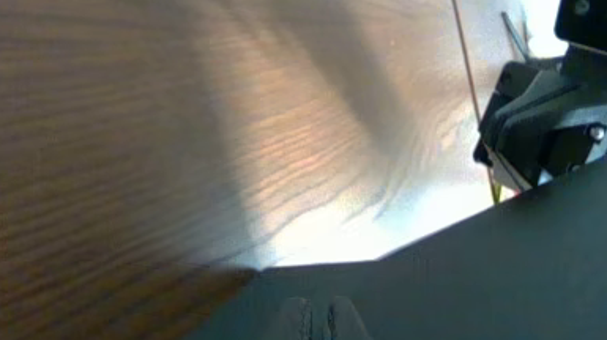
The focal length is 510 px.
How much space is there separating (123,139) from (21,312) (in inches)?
3.57

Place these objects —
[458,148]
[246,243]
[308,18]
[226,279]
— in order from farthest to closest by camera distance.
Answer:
[458,148]
[308,18]
[246,243]
[226,279]

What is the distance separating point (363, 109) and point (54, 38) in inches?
13.21

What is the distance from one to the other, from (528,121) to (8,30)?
8.92 inches

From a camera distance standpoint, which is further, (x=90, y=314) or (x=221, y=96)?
(x=221, y=96)

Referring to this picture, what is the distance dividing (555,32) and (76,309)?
277mm

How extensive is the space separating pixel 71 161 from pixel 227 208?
4.28 inches

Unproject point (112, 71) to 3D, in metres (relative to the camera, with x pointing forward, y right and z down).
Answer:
(0.256, -0.095, -0.050)

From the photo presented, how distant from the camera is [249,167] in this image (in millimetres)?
343

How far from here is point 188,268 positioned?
0.933ft

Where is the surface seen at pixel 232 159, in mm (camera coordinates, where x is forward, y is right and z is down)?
(329, -45, -7)

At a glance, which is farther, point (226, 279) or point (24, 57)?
point (226, 279)

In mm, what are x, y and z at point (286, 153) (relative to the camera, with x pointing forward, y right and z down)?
(384, -13, -13)

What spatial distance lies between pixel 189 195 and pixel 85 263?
7.4 centimetres

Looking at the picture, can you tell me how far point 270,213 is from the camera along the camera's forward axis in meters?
0.357

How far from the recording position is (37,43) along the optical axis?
0.222m

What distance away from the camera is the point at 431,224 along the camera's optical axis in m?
0.653

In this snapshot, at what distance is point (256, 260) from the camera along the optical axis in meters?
0.338

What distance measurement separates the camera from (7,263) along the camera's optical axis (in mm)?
202

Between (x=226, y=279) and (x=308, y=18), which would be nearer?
(x=226, y=279)

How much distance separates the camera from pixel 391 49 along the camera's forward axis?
616mm

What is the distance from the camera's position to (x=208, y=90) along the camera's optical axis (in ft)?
1.041

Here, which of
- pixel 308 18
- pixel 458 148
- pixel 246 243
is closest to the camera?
pixel 246 243
